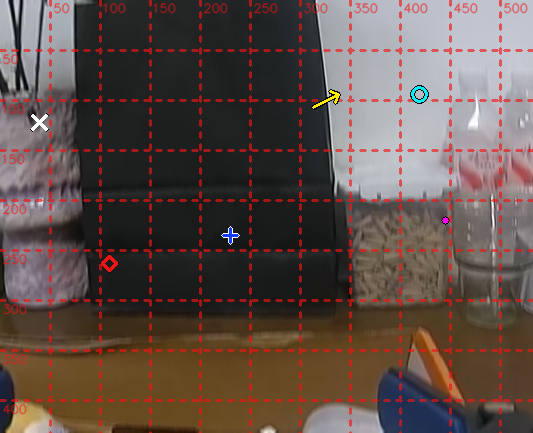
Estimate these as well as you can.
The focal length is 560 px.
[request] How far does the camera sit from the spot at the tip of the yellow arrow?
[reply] Around 598 mm.
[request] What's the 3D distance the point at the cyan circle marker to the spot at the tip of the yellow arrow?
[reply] Around 90 mm.
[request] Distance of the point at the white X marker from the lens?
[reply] Around 538 mm.
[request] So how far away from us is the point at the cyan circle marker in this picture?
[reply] Around 586 mm.
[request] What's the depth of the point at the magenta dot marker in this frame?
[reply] Around 507 mm.
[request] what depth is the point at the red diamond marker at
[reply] Around 550 mm.
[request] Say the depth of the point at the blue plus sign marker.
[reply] Around 528 mm.
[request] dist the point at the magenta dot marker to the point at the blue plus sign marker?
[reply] Around 204 mm.
